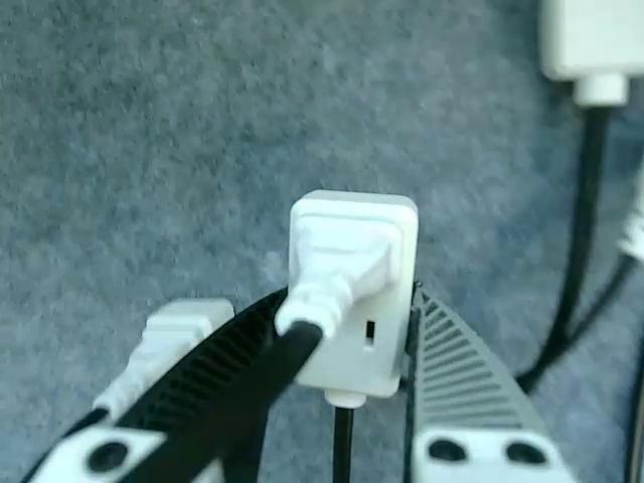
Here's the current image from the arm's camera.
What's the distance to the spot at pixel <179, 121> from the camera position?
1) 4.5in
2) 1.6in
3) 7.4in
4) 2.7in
3)
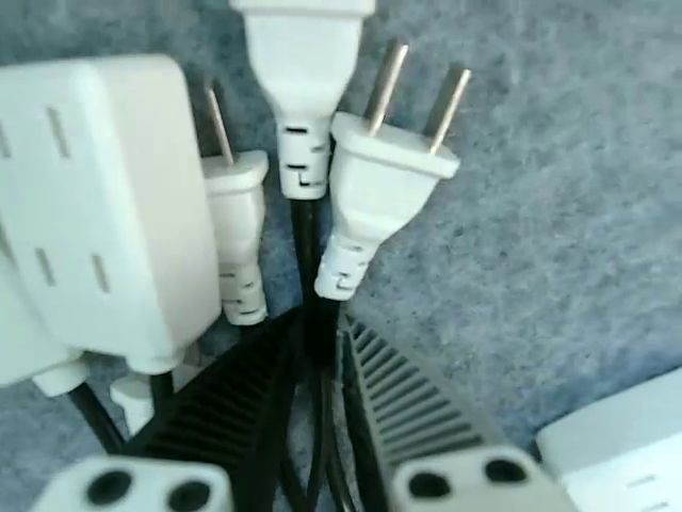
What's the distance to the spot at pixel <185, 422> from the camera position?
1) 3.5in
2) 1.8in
1)
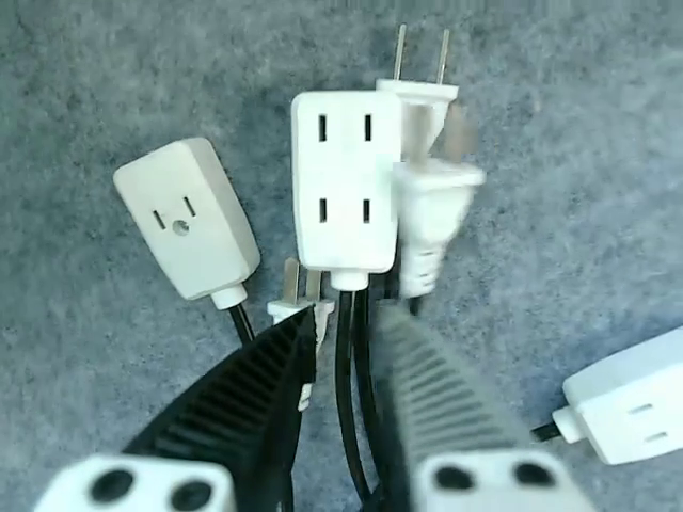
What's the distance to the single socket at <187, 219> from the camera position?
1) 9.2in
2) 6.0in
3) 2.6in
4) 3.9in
2)
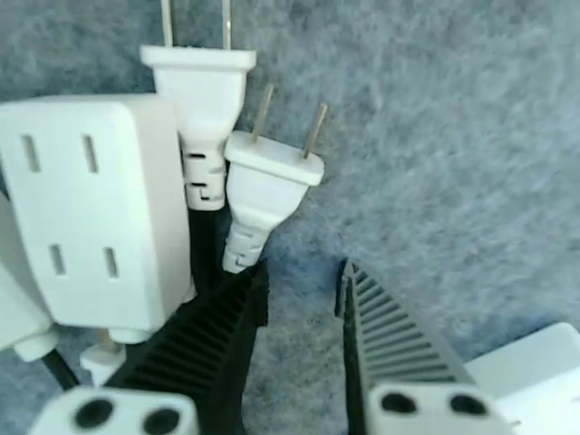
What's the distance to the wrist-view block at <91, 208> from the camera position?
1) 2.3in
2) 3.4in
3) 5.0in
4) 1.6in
2)
